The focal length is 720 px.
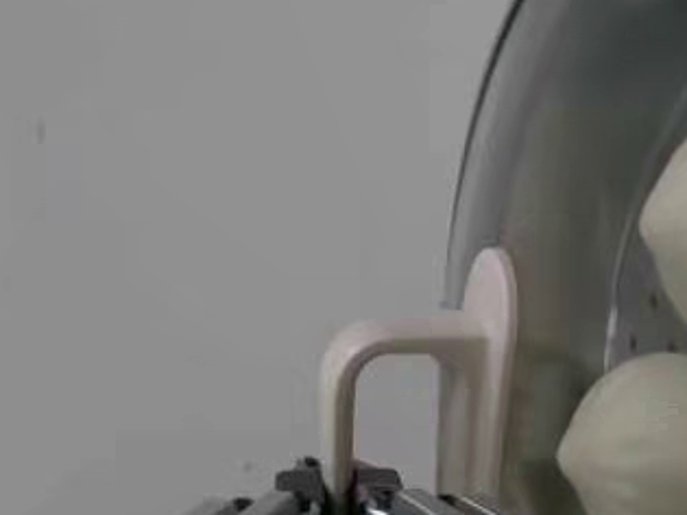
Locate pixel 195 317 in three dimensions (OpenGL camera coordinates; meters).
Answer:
(-0.100, -0.041, -0.476)

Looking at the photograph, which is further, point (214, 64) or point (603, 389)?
point (214, 64)

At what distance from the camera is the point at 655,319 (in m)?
0.300

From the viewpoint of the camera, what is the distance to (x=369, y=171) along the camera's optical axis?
0.491m

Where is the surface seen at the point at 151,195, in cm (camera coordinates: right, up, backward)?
(-12.8, 4.1, -47.4)

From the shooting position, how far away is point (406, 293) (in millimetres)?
494

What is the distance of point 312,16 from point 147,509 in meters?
0.350

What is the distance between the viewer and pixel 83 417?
1.529 feet

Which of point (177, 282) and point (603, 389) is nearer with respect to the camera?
point (603, 389)

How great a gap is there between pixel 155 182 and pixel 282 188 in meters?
0.084

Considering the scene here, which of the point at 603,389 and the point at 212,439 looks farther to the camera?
the point at 212,439

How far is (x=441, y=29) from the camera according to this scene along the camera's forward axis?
0.497 metres

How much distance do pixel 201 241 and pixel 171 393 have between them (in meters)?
0.105

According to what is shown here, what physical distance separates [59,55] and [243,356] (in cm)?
23.2

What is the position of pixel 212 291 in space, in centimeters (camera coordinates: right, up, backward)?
(-8.9, -2.3, -47.8)

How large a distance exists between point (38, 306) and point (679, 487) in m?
0.391

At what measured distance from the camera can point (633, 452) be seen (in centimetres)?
24.1

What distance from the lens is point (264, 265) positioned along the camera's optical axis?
19.00 inches

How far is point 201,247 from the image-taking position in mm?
478

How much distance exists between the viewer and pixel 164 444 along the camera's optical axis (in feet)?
1.550

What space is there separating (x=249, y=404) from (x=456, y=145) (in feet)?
0.738
